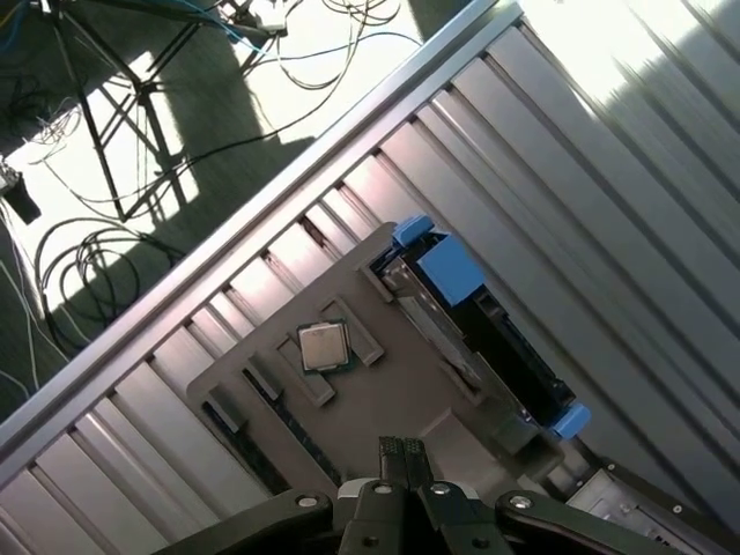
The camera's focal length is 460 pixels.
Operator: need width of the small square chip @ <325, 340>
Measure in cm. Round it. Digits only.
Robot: 4
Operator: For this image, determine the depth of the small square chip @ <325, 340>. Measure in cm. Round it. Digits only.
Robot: 34
